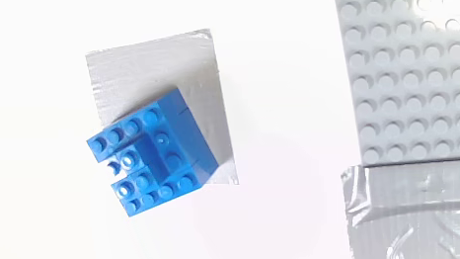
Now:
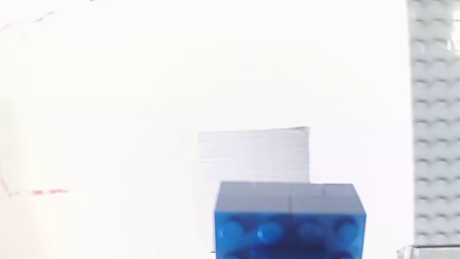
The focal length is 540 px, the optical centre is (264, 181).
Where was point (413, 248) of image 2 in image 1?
[362, 169]
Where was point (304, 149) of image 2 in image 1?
[209, 55]
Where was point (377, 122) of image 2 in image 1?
[295, 9]
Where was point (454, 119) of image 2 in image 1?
out of view
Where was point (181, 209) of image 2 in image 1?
[80, 149]
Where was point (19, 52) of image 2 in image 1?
out of view
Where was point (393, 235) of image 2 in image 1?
[334, 155]
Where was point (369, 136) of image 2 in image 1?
[288, 29]
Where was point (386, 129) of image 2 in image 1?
[308, 17]
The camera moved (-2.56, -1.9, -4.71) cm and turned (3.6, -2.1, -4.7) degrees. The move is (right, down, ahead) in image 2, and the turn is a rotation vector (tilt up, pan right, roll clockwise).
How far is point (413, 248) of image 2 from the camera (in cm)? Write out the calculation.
Same point in image 1: (362, 169)
Lens distortion: too large to triangulate
Depth ≈ 22.6 cm
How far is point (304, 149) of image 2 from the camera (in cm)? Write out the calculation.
Same point in image 1: (209, 55)
Lens distortion: small
Corrected for the turn = (209, 55) rotated by (-3.6, 2.1, 4.7) degrees = (238, 87)
Parallax in x = 238 - 304 = -66 px
Pixels from centre = 238 - 264 = -26 px
Depth = (focal length × move right - pixels from centre × move ahead) / parallax = (540 × (-2.56) - (-26) × (-4.71)) / (-66) = (-1382.4 - 122.46) / (-66) = -1504.86 / (-66) = 22.8 cm
